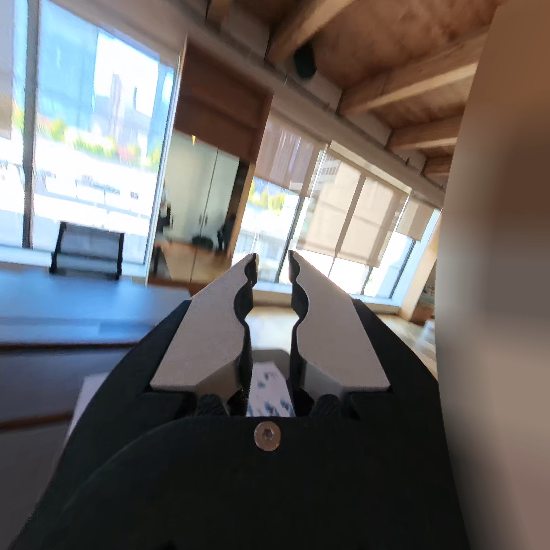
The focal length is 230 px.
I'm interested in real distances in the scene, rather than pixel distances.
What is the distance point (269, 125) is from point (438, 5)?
193.6cm

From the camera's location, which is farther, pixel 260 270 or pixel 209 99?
pixel 260 270

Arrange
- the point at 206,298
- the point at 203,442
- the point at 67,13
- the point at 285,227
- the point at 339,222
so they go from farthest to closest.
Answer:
the point at 339,222 > the point at 285,227 > the point at 67,13 > the point at 206,298 > the point at 203,442

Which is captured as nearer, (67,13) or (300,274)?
(300,274)

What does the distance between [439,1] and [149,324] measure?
3.283 m

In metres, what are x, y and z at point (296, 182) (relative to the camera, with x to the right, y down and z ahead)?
(0.348, -1.523, 3.816)

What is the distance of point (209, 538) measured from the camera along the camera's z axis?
38 mm

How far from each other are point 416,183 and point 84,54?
508.5 cm

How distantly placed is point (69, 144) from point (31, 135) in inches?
11.62

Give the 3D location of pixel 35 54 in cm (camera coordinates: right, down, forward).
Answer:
(-226.7, -208.5, 218.6)

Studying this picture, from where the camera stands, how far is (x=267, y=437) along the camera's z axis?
2.06 inches

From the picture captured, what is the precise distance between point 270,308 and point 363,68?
3539mm

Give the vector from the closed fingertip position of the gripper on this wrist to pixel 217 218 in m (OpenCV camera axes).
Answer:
(-0.696, -0.679, 2.661)

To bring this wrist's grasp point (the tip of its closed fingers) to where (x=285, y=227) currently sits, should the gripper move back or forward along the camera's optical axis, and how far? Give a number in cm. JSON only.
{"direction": "forward", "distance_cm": 391.8}

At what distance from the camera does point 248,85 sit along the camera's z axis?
2.648 meters

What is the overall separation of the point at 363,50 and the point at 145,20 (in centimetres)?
225.1

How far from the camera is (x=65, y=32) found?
7.267 feet

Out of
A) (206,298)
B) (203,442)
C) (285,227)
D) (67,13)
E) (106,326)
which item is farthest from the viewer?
(285,227)

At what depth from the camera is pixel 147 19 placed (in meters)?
2.226

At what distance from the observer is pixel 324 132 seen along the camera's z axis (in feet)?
11.146

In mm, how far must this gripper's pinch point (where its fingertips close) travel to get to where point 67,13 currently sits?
3733

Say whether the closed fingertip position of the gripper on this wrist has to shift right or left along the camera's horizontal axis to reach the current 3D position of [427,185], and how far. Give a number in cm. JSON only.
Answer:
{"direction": "right", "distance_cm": 293.7}

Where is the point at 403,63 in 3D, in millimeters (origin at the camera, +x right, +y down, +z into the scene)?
(1424, -2336, 2552)

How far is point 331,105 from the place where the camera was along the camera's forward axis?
3.360 m

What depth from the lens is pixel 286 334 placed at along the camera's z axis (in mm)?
3236

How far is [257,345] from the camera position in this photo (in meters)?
2.734

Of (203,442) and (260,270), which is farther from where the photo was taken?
(260,270)
